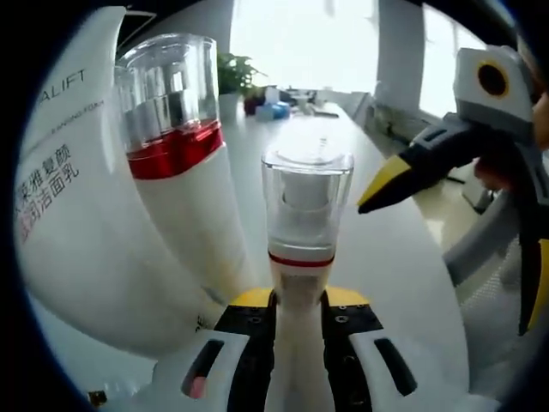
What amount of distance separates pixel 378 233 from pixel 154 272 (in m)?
0.25

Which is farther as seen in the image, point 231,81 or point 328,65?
point 328,65

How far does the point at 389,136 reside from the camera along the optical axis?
71.47 inches

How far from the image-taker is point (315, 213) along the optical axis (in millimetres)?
57

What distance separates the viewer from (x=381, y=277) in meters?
0.15

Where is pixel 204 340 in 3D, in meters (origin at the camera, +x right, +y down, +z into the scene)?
(-0.035, 0.052, 0.054)

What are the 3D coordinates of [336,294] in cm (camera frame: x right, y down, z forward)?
(2.5, 4.7, 9.2)

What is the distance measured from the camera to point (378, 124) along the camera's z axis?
69.32 inches

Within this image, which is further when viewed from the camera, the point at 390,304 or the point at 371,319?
the point at 390,304

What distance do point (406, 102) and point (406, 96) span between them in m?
0.08

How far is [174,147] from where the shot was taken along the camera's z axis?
4.9 centimetres

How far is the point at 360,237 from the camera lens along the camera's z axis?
7.38 inches

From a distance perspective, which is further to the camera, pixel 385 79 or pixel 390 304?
pixel 385 79

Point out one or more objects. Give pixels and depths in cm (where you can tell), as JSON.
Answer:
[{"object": "taller red-banded bottle", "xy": [176, 172], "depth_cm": 5.0}, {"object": "big white tube", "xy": [69, 223]}, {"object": "small white bottle", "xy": [302, 257], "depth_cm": 6.5}]

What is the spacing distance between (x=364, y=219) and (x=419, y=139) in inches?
4.79

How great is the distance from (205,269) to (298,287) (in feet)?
0.15

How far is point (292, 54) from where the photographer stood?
148.9cm

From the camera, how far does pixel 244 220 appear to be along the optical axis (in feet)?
0.68
